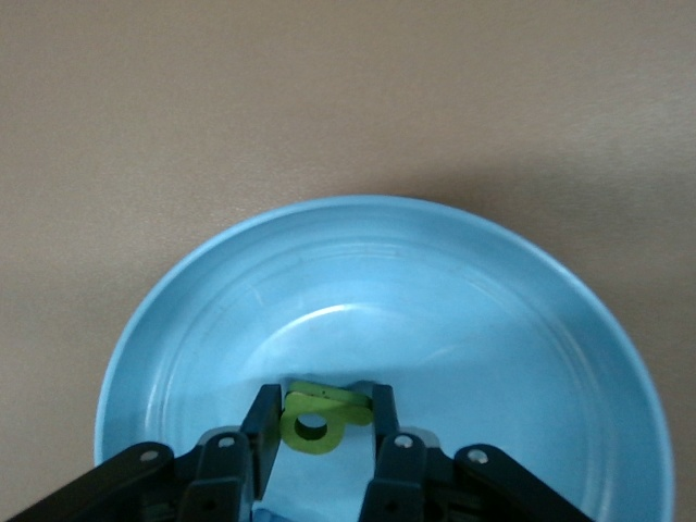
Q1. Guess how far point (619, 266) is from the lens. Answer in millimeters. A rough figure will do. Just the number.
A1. 155

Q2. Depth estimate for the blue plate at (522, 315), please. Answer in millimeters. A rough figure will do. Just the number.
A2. 150

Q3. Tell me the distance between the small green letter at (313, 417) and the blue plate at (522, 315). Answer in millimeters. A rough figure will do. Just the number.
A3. 84

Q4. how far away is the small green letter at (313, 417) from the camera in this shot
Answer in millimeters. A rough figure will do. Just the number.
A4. 154

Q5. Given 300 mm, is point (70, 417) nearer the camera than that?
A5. yes

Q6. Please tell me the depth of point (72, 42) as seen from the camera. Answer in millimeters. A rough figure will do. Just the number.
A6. 166

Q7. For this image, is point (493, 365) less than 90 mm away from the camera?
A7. no

